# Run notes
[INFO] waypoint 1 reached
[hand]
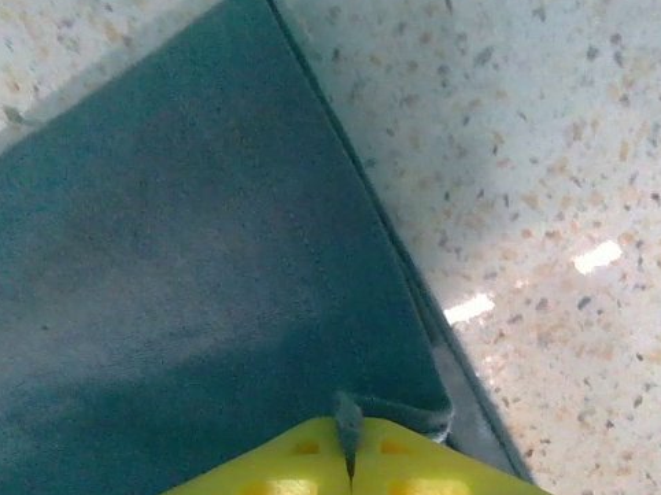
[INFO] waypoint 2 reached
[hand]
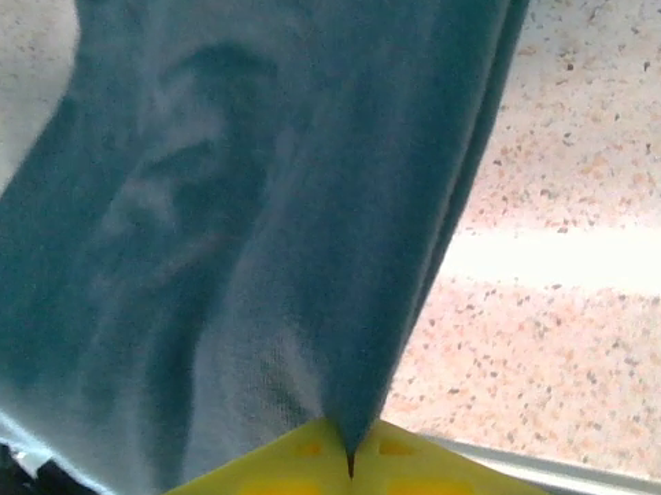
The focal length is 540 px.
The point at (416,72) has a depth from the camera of 16.1 cm.
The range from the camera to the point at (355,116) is 18.2 cm.
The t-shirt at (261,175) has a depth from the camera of 22.3 cm.
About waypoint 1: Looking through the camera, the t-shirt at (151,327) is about 12.5 cm away.
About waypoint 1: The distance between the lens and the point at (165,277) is 12.1 cm.
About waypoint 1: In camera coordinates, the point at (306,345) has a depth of 12.3 cm.
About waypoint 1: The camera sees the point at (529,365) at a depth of 12.6 cm.
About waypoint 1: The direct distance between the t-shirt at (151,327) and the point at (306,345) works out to 3.6 cm.
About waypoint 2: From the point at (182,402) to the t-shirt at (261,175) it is 9.4 cm.
